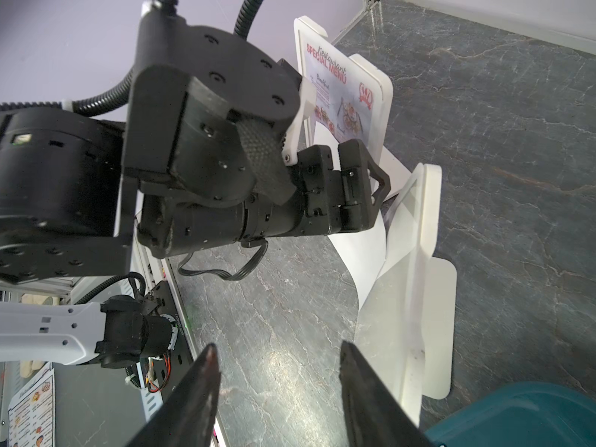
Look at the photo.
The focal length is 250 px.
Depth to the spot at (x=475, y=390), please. 11.4 inches
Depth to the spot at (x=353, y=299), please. 14.2 inches
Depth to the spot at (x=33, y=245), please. 3.9 inches
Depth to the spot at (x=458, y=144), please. 15.2 inches
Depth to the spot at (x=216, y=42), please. 4.0 inches
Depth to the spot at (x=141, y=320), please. 14.9 inches
